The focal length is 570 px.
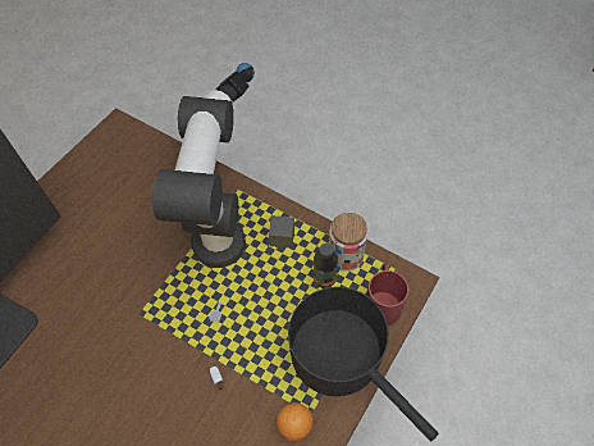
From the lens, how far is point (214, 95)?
4.281 ft

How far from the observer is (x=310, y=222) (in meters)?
1.389

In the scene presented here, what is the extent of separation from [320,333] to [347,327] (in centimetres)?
6.1

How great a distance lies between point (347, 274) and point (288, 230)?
0.560ft

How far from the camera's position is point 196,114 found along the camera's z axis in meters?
1.241

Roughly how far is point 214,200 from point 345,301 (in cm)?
37.4

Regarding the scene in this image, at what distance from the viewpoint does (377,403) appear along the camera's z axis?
5.794 feet

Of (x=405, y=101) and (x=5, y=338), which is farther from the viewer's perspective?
(x=405, y=101)

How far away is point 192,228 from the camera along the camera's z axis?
3.982 feet

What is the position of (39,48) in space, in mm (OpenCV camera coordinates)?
(-1123, -762, 2620)

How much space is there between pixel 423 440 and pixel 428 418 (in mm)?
69

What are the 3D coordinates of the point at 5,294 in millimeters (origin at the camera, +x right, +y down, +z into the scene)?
(-641, 158, 1304)

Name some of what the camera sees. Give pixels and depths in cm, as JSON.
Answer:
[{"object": "cube", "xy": [282, 231], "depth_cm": 131.5}, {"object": "mug", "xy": [388, 292], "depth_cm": 127.8}, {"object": "pot", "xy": [345, 347], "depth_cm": 121.5}, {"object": "bottle", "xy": [325, 265], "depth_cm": 121.0}]

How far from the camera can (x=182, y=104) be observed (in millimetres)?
1257

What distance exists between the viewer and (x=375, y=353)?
1207 millimetres

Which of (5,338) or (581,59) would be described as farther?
(581,59)

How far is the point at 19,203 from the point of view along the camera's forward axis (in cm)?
118.4

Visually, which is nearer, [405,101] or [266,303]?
[266,303]
